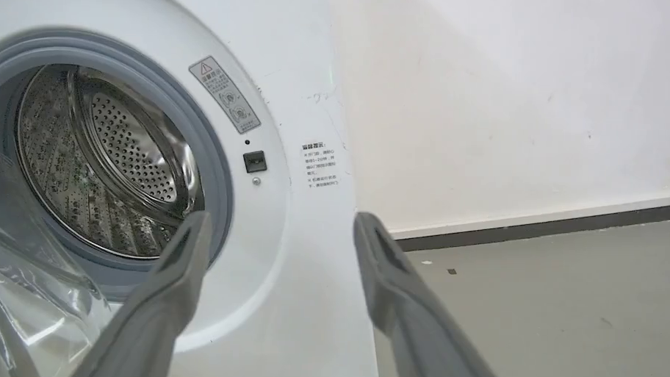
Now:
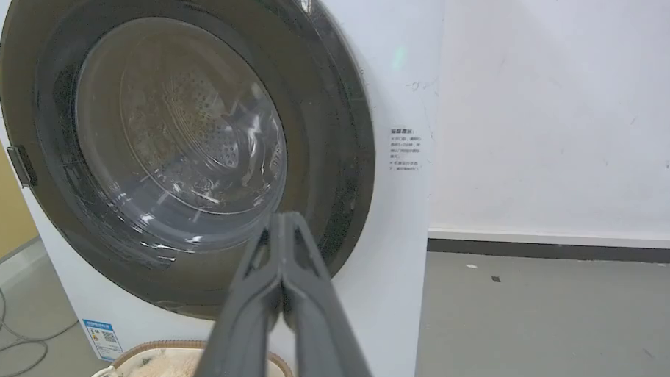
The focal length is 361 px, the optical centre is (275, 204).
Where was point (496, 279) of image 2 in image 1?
[452, 272]
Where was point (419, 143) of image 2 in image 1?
[333, 156]
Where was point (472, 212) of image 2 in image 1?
[418, 208]
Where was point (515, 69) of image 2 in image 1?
[433, 66]
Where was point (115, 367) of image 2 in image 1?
out of view
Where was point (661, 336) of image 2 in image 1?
[613, 302]
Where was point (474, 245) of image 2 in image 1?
[426, 240]
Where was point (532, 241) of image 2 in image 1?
[479, 228]
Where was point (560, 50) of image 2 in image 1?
[472, 43]
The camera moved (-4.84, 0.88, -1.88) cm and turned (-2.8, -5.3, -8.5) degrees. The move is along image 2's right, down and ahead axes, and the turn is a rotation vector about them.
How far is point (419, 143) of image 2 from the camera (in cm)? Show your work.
Match in image 1: (333, 156)
Lens distortion: small
Corrected for the turn = (333, 156) rotated by (2.8, 5.3, 8.5) degrees = (376, 149)
Disparity in x = 376 - 419 = -43 px
Pixels from centre = 376 - 275 = 101 px
Depth = (focal length * move right - pixels from centre * move ahead) / disparity = (361 * (-4.84) - 101 * (-1.88)) / (-43) = (-1747.24 - (-189.88)) / (-43) = -1557.36 / (-43) = 36.2 cm
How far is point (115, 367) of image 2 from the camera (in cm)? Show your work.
Match in image 1: out of view, so can't triangulate
Depth by eye ≈ 56.5 cm
